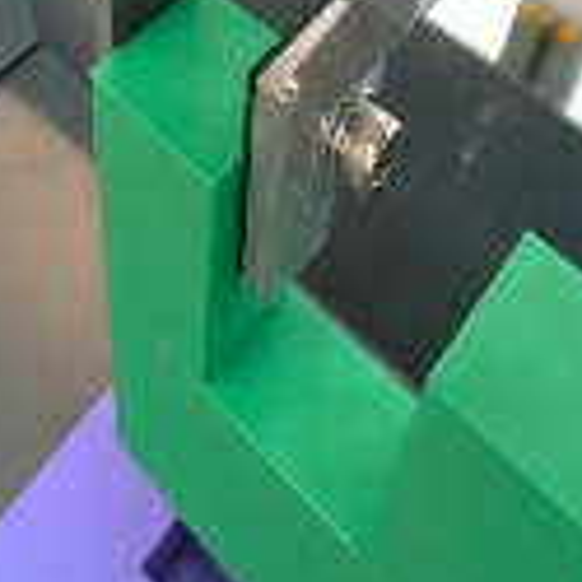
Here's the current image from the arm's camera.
As seen in the photo, which lies farther from the camera: the surface at (x=235, y=416) or the surface at (x=565, y=169)? Answer: the surface at (x=565, y=169)
Range to the surface at (x=76, y=346)? Answer: 43.8cm
Range to the surface at (x=272, y=291)? Answer: 14.6cm
How far does the surface at (x=463, y=86) lie from the point of view of this shot? Answer: 33.6cm
Estimate the distance from the camera to the surface at (x=146, y=258). Answer: 15.2cm
The surface at (x=579, y=174) is how far from the camera? Answer: 32.2cm
Checking: how far is the surface at (x=565, y=169) from the surface at (x=272, y=291)? Answer: 21.7cm
